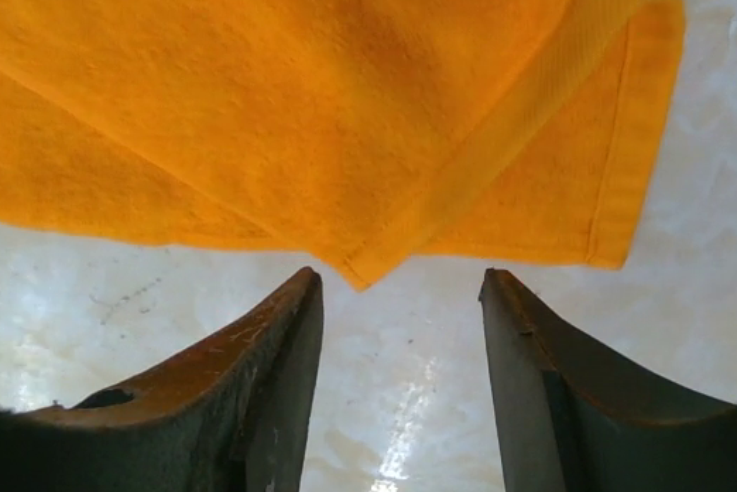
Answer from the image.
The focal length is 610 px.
[request] Along the approach vector, what's the offset from the TCP to the orange towel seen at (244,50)?
[1] 7 cm
[2] 3 cm
[reply] 1
[request] Which way is the orange towel from the fingertips, left or right, and how far?
[1] left 5 cm
[2] right 5 cm
[reply] 1
